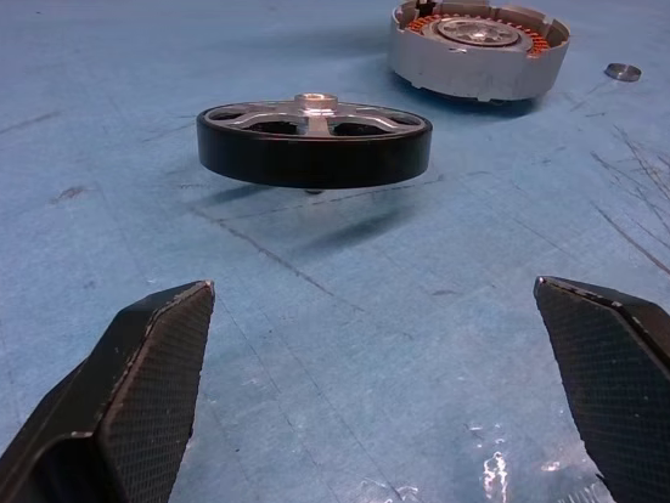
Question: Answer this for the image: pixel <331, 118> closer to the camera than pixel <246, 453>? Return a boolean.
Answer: false

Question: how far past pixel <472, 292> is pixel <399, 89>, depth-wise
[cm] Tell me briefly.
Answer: About 12.8 cm further away.

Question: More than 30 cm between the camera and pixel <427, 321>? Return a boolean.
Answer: false

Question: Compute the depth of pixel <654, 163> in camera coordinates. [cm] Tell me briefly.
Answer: 23.2 cm, roughly.

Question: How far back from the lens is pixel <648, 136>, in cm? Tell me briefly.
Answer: I'd say 25.5 cm.

